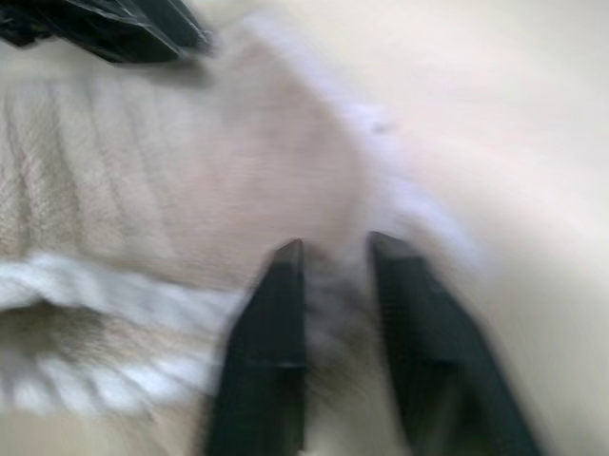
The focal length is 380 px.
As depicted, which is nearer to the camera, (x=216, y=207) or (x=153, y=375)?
(x=153, y=375)

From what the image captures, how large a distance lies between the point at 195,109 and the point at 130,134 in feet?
0.081

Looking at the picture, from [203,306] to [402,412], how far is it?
0.162 ft

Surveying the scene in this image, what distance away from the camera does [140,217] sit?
0.359ft

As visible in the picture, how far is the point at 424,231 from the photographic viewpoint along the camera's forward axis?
109 millimetres

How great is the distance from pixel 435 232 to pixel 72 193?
0.108 meters

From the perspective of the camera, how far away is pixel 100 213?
0.108 meters

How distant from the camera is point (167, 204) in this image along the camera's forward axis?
0.373 feet

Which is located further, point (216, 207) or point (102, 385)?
point (216, 207)

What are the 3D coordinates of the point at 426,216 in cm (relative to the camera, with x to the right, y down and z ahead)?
(3.8, -0.4, 11.2)

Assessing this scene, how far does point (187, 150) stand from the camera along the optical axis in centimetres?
12.7

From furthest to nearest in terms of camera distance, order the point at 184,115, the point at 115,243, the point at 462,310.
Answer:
1. the point at 184,115
2. the point at 115,243
3. the point at 462,310

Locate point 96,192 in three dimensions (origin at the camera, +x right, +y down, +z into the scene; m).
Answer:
(-0.061, -0.011, 0.113)

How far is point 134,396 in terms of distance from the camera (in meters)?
0.077

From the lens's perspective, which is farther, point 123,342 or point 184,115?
point 184,115

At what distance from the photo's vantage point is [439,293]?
71 mm

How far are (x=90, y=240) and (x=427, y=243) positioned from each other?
92mm

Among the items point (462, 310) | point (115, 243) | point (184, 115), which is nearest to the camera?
point (462, 310)

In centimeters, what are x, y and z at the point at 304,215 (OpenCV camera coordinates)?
(0.1, -0.4, 11.0)

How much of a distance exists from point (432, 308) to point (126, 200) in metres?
0.091

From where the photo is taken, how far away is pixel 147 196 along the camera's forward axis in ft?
0.378

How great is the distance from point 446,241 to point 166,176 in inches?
3.51

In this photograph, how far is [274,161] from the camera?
0.123 meters
